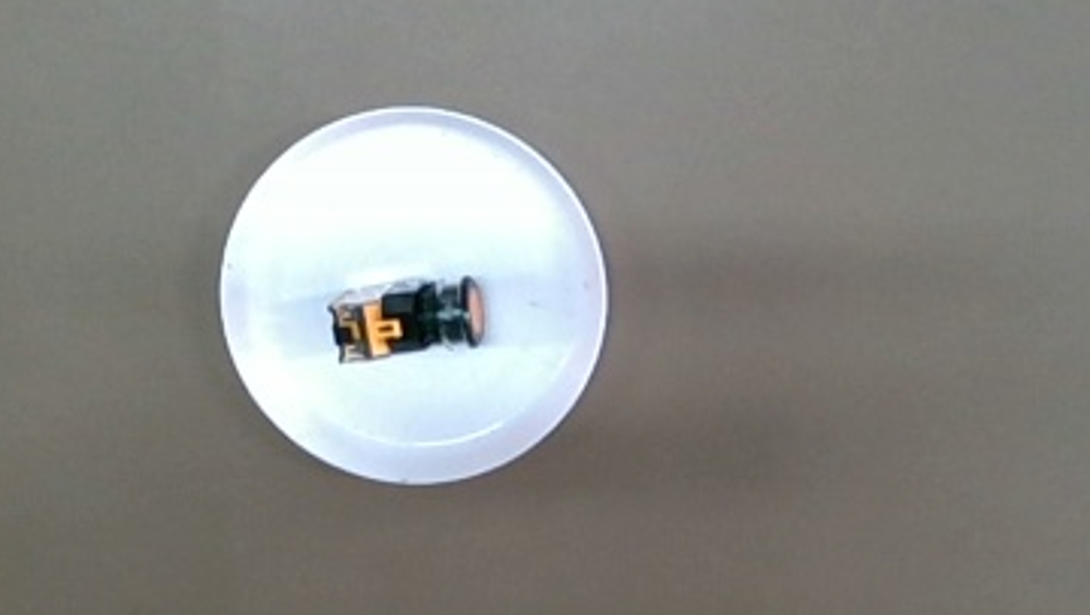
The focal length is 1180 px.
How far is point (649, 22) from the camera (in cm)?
52.5
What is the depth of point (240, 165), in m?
0.539
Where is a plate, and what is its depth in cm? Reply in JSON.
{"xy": [395, 201], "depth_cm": 53.4}
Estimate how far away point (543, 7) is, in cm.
52.4
